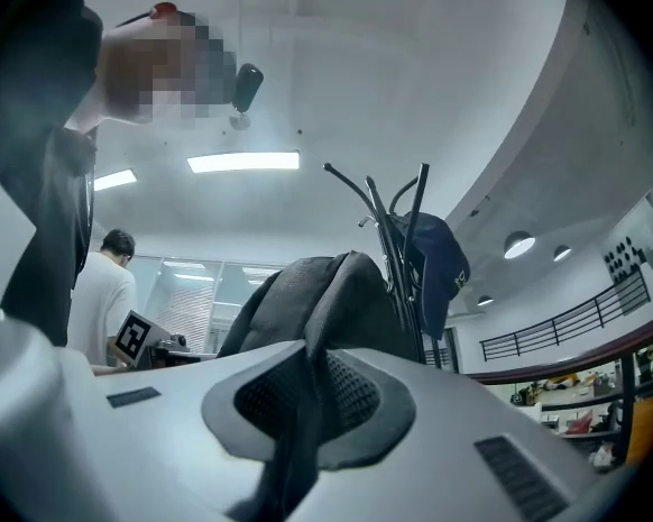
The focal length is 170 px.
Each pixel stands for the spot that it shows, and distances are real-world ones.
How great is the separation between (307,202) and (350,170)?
784 millimetres

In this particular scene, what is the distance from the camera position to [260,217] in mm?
2500

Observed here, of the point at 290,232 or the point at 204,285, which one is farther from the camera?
the point at 290,232

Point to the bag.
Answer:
(331, 302)

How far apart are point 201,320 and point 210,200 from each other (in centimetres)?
182.3

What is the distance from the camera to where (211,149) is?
73.84 inches

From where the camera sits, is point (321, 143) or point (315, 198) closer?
point (321, 143)

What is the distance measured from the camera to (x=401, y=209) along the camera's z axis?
6.327 ft

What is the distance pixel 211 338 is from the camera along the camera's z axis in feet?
5.422

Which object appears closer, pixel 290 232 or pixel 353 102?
pixel 353 102

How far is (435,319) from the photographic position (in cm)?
24.5

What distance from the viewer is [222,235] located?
2371mm

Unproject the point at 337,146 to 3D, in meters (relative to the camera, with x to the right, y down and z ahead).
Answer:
(0.154, -1.506, 1.989)

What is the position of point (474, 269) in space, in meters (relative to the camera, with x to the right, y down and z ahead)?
(4.180, 0.263, 3.996)

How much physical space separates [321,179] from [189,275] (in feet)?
7.541

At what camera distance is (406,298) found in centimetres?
28.0

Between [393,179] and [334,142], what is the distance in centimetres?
89.6

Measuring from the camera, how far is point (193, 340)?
157.7 cm
